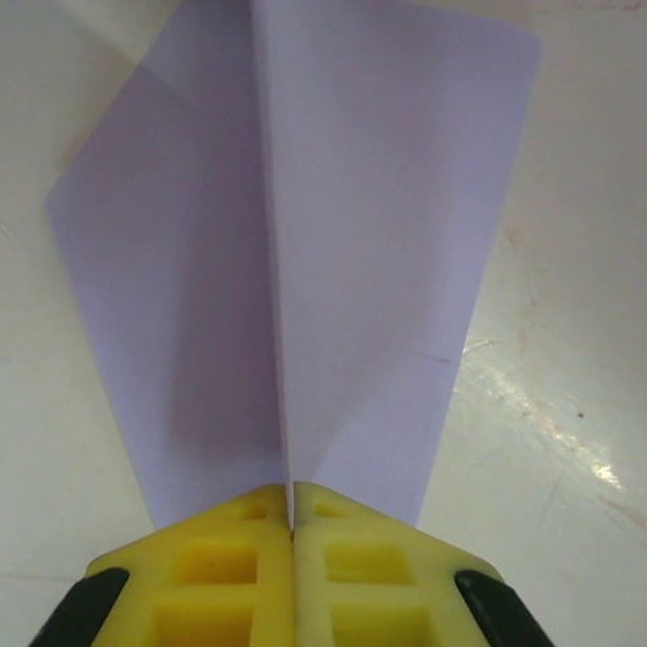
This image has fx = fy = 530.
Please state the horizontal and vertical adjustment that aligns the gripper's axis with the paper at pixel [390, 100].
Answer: Right: 2.5cm, then up: 6.2cm
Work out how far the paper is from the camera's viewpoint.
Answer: 13.7cm
